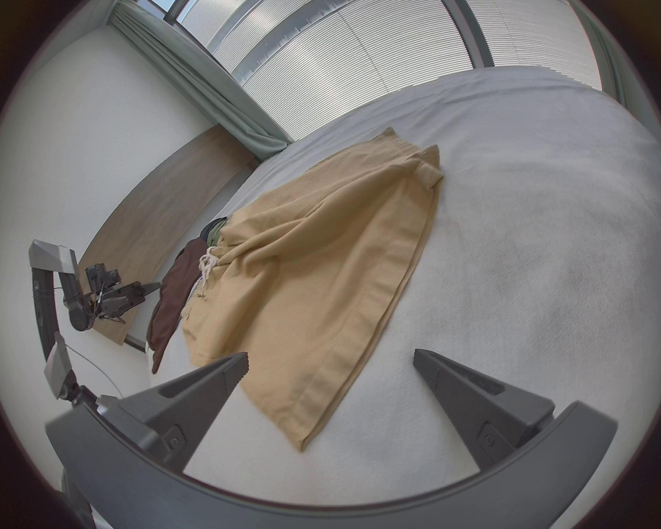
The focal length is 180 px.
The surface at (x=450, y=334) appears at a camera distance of 81 mm.
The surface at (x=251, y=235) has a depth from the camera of 270 mm.
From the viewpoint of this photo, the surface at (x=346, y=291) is 133 mm away.
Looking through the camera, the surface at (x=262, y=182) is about 602 mm away.
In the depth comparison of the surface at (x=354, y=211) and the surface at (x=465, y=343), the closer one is the surface at (x=465, y=343).
